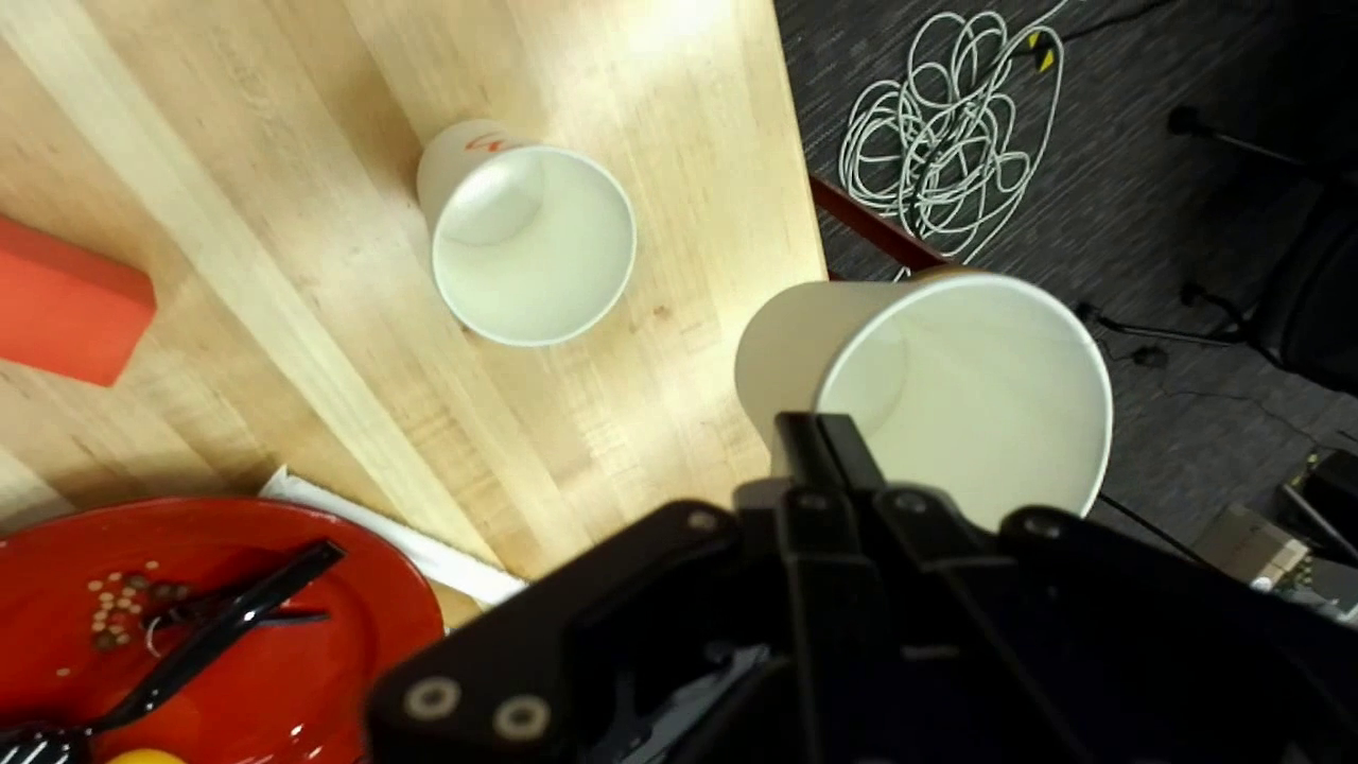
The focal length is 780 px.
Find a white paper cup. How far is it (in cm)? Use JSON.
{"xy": [935, 371], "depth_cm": 24.1}
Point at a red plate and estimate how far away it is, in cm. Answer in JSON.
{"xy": [360, 626], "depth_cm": 44.4}
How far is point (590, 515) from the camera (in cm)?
49.0
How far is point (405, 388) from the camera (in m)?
0.390
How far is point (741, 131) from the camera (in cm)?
40.1
